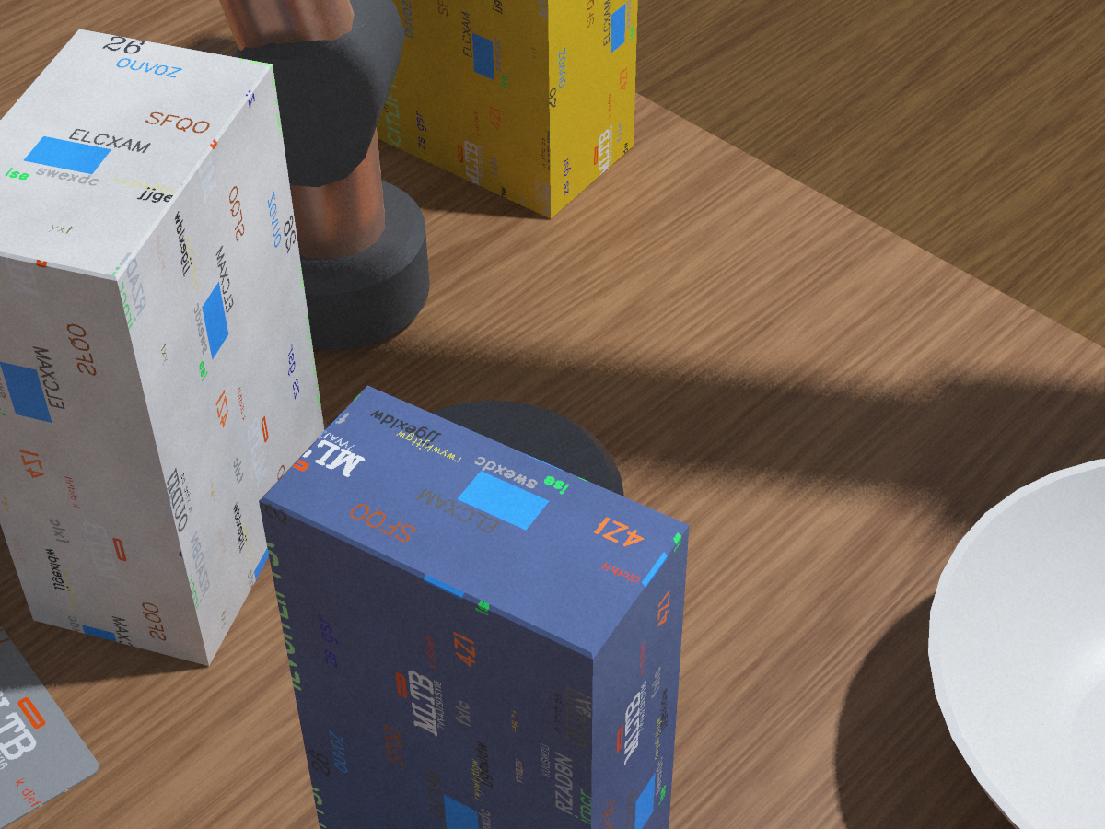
What's the z-distance of pixel [203, 110] from the camera? In mm, please. Number only. -> 504
Determine the distance from pixel [84, 367] to the box at pixel [147, 339]. In mm, please. Number only. -> 20
How far is the box at pixel [147, 339] from me, looking through this camera? In mm, please. Number only. -> 480
From this vantage point, how far off is pixel [3, 820]? In mm, please. Number only. -> 533
Not the pixel distance, the real one: how far is pixel [234, 346] from pixel [45, 244]? In mm, please. Number only. -> 83
From the viewpoint of this shot, is pixel [84, 367] under 1000 millimeters away? -> Yep
Is the gap between the camera and pixel [234, 346] smaller than 1000 millimeters? -> Yep
I'd like the distance from the camera to pixel [121, 64]. In mm, please. Number only. -> 520
